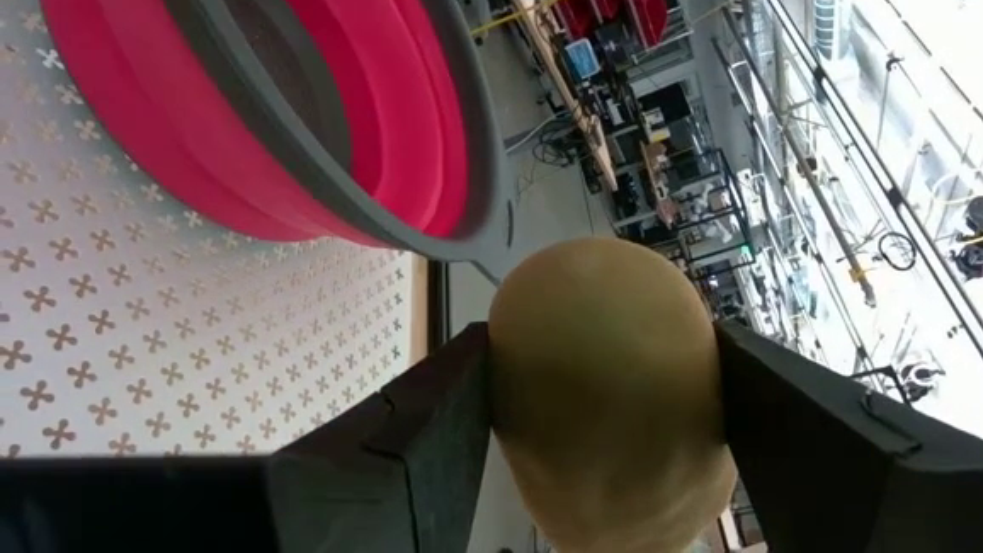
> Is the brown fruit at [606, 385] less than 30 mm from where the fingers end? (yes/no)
Yes
